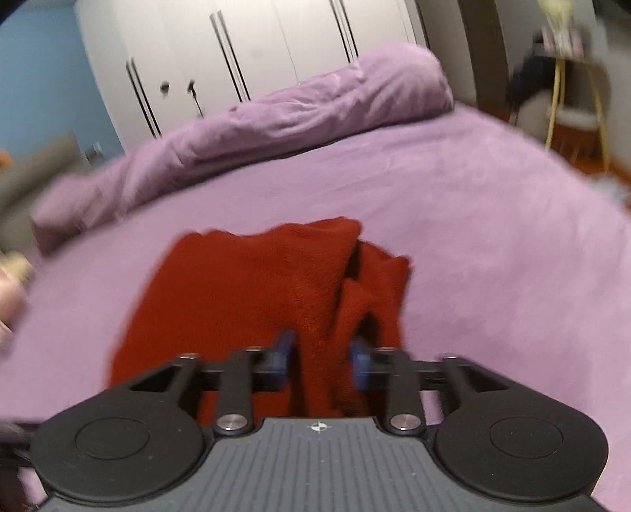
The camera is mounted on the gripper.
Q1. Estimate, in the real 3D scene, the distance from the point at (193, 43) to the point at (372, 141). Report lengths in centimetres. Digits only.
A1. 190

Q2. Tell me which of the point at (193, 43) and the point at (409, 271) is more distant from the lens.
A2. point at (193, 43)

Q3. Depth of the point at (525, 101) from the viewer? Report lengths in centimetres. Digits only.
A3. 139

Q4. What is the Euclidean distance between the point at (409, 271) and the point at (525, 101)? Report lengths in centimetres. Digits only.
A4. 209

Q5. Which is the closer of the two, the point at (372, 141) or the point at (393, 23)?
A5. point at (372, 141)

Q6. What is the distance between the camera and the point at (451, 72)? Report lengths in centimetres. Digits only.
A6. 261

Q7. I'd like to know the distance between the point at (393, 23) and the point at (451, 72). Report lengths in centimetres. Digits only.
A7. 177

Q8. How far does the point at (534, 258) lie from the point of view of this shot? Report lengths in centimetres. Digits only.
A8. 21

